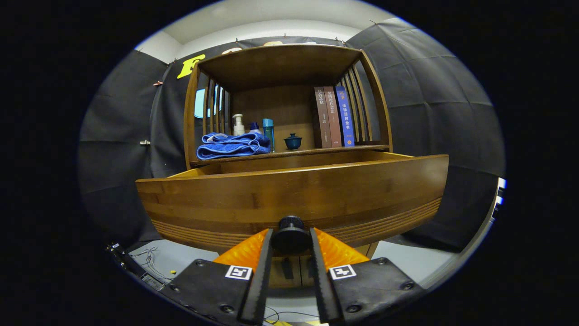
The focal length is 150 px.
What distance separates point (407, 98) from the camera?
0.583 meters

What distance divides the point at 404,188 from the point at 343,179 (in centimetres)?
9.8

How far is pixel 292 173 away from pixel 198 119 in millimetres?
1138

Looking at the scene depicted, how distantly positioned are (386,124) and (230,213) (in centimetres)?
40.0

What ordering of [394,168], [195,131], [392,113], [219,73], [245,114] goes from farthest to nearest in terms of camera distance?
[195,131]
[392,113]
[245,114]
[219,73]
[394,168]

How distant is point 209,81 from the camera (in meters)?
0.385

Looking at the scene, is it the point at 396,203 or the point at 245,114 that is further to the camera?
the point at 245,114

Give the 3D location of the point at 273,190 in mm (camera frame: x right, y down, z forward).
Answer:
(-21, 26, 153)

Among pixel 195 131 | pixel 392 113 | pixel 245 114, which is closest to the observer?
pixel 245 114

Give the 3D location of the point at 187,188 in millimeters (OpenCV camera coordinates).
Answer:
(-135, 29, 153)

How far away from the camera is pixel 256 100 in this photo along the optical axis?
2.055ft

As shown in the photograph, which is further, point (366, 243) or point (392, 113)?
point (392, 113)

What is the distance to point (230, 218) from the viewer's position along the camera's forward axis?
0.157 m

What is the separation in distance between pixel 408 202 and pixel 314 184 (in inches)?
5.80

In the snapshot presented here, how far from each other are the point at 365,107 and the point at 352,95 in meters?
0.124

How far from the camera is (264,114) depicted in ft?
2.103

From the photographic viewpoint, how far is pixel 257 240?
0.115 meters

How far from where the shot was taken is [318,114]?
1.606 ft

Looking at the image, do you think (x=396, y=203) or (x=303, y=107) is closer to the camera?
(x=396, y=203)

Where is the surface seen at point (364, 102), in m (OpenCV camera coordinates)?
(0.235, -0.253, 0.401)

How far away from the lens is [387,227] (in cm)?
16.2

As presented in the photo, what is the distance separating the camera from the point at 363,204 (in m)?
0.159

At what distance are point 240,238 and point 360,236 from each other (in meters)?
0.153
